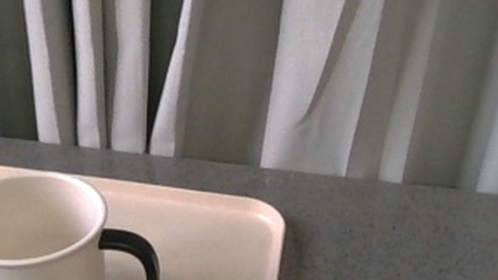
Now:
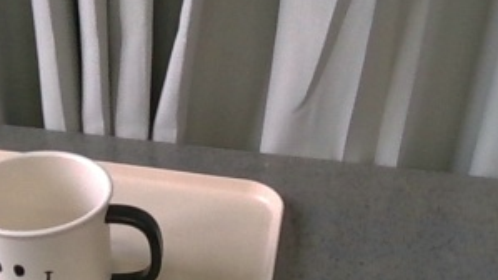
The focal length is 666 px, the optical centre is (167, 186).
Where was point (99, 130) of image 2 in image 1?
[94, 143]
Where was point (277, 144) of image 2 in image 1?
[278, 158]
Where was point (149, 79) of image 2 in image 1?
[146, 90]
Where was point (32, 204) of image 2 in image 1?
[23, 226]
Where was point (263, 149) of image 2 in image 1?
[264, 163]
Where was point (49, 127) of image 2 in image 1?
[43, 139]
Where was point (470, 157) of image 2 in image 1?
[478, 173]
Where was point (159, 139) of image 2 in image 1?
[156, 152]
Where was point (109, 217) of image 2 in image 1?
[102, 243]
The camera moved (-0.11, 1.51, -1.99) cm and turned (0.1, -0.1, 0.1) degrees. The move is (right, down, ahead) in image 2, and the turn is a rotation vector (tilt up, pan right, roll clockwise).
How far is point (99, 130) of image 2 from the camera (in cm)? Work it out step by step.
Match in image 1: (94, 143)
Lens distortion: small
Without the rotation = (94, 143) rotated by (-0.1, 0.1, -0.1) degrees = (95, 144)
Shift in y = 144 - 130 = 14 px
Pixels from centre = 144 - 186 = -42 px
Depth = (focal length × move down - pixels from centre × move ahead) / shift = (666 × 1.51 - (-42) × (-1.99)) / 14 = (1005.66 - 83.58) / 14 = 922.08 / 14 = 65.9 cm
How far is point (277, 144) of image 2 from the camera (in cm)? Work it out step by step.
Match in image 1: (278, 158)
Lens distortion: small
Without the rotation = (278, 158) rotated by (-0.1, 0.1, -0.1) degrees = (279, 159)
Shift in y = 159 - 144 = 15 px
Pixels from centre = 159 - 186 = -27 px
Depth = (focal length × move down - pixels from centre × move ahead) / shift = (666 × 1.51 - (-27) × (-1.99)) / 15 = (1005.66 - 53.73) / 15 = 951.93 / 15 = 63.5 cm
